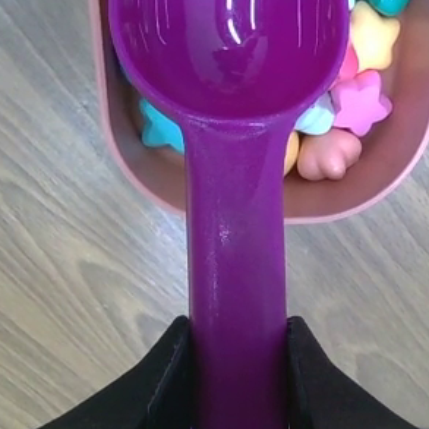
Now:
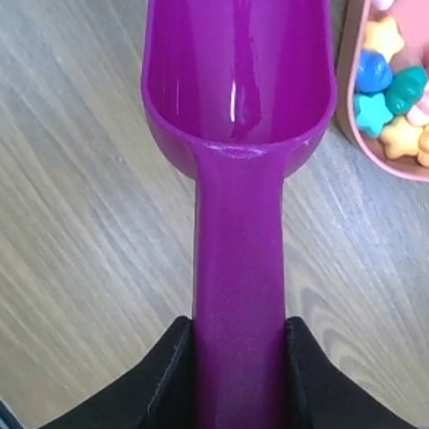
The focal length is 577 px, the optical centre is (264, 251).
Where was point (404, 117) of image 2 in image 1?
hidden
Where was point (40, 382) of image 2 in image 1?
out of view
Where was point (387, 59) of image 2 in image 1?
hidden
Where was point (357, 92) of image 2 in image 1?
hidden
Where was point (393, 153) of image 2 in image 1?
hidden
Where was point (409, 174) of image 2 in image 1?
hidden
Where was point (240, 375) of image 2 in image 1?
moved
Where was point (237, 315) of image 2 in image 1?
moved
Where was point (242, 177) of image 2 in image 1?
moved
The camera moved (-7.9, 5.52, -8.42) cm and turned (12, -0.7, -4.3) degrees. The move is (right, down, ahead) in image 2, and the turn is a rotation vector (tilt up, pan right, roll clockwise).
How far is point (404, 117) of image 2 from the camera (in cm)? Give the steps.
Same point in image 1: hidden, so can't triangulate
Depth by eye ≈ 28.5 cm
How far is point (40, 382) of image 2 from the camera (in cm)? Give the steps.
Same point in image 1: out of view, so can't triangulate
Depth by eye ≈ 33.3 cm
